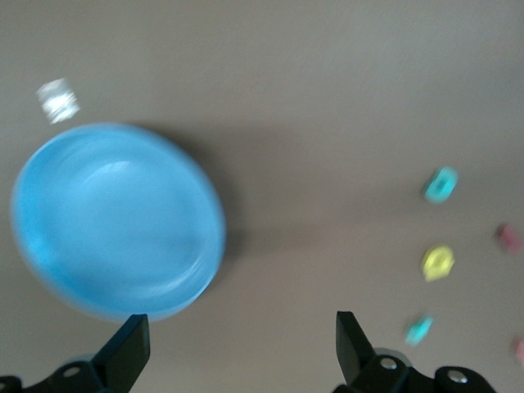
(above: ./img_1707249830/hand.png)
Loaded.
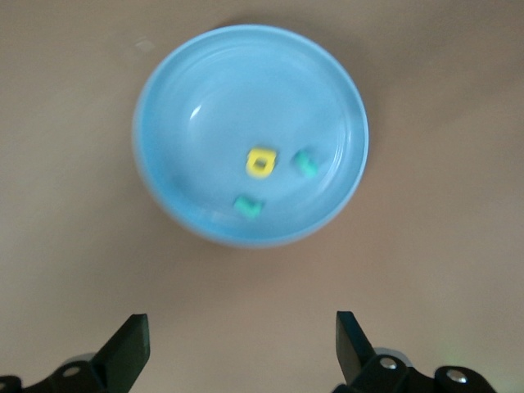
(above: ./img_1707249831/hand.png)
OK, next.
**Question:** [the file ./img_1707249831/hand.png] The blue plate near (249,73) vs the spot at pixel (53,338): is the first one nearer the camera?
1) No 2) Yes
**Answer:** 2

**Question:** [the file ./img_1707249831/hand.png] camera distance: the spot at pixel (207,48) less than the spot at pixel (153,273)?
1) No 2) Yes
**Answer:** 2

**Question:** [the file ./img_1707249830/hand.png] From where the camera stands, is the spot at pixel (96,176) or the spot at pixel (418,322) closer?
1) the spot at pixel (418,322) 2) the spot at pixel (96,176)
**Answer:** 2

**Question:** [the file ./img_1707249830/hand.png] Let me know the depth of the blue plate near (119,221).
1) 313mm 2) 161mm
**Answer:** 1

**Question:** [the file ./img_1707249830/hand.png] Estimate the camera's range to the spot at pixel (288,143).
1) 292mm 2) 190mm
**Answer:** 1

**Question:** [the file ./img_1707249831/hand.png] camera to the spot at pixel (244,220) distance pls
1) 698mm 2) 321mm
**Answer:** 2

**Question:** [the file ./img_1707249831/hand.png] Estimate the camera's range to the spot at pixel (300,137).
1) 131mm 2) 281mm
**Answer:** 2

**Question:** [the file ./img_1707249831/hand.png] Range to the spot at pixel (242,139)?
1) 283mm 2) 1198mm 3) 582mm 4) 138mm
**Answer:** 1

